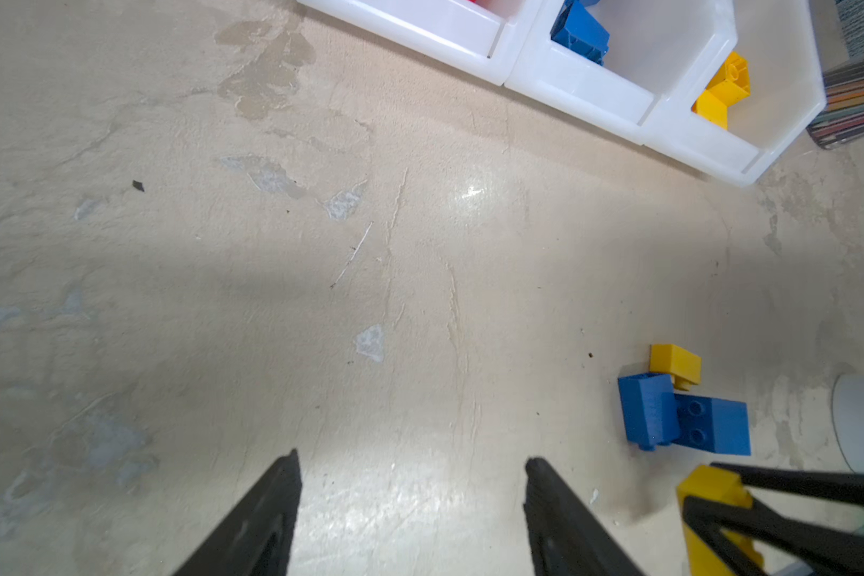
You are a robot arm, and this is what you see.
Operator: Of two statements, 'the yellow brick at <672, 359> is left of the centre' and 'the yellow brick at <672, 359> is right of the centre', which is true, the first or the second?
Robot: the second
Operator: Without any mirroring error, which side of the gripper does the blue brick at <579, 32> show up on in the camera image, left or right?
Robot: right
Operator: Reading the image from its top edge downward, does the blue brick at <579, 32> come before the yellow brick at <672, 359>?
Robot: yes
